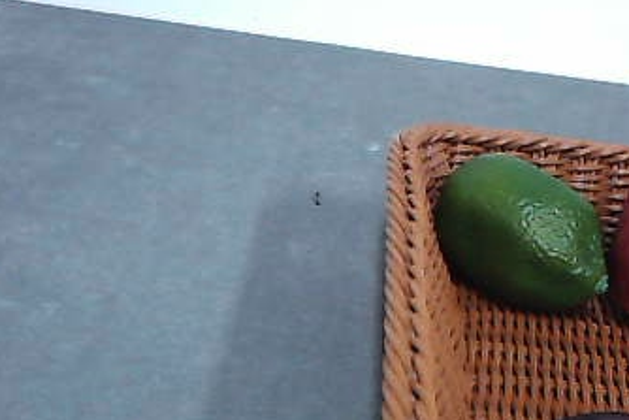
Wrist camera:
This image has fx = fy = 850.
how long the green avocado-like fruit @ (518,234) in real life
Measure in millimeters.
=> 82 millimeters
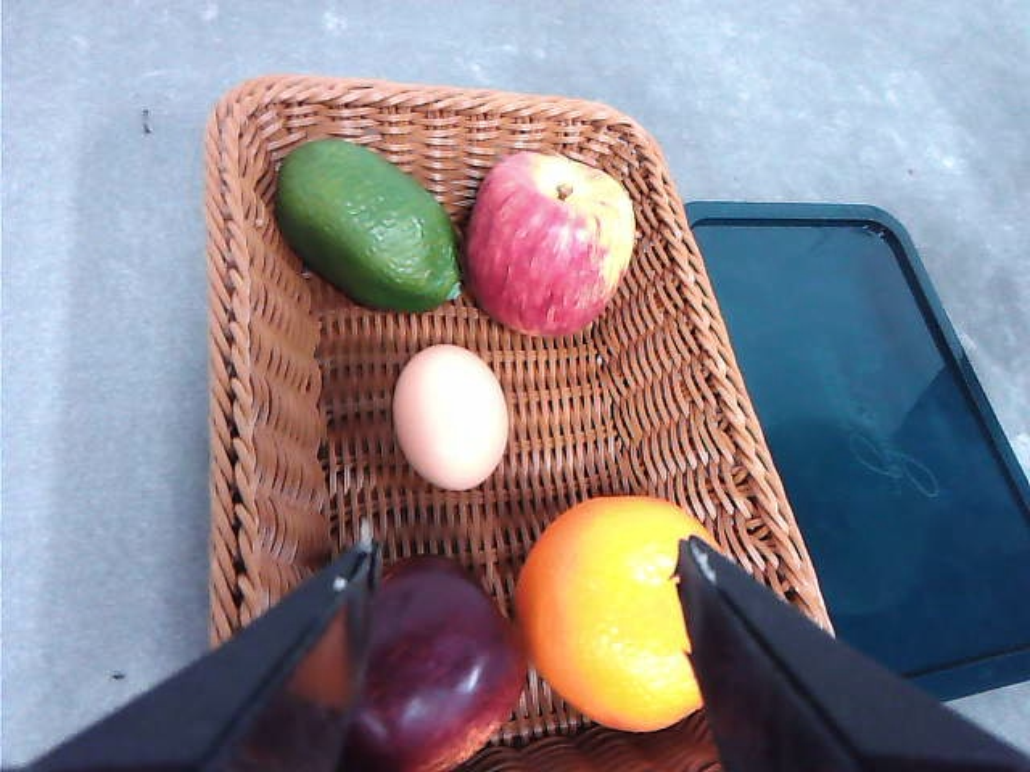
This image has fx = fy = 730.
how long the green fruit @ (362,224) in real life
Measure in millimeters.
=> 85 millimeters
